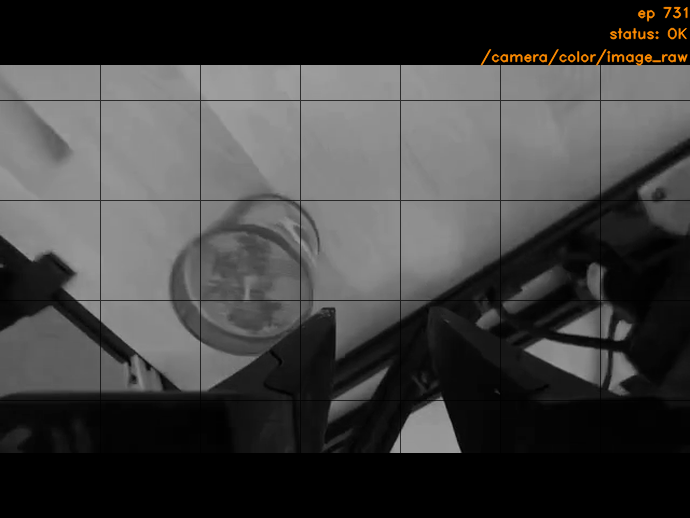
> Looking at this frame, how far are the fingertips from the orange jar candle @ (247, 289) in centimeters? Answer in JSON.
{"answer_cm": 11.0}
